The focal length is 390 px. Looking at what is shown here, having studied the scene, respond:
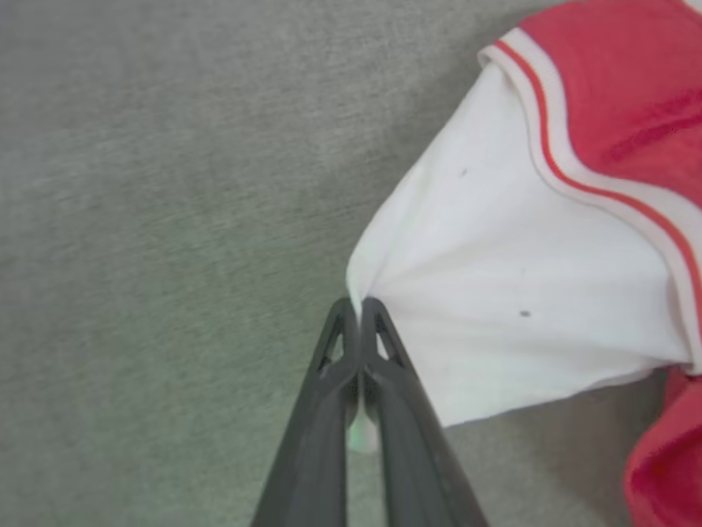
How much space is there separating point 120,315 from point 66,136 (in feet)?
0.202

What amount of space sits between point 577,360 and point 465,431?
46 mm

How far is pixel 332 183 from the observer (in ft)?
0.431

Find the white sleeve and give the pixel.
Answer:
[513,292]

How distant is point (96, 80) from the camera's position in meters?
0.126

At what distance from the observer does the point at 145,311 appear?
5.07 inches

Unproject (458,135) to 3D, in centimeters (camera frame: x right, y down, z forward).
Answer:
(3.4, -4.1, 12.1)

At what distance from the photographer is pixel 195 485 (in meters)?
0.133

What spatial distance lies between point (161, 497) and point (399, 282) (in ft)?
0.357

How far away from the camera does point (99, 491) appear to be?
0.131m

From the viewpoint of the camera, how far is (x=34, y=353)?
127 millimetres

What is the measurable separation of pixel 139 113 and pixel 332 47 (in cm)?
6.8

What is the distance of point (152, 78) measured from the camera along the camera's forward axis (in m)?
0.127

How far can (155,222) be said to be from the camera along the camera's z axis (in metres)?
0.128

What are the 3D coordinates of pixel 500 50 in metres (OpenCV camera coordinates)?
(0.051, -0.072, 0.126)
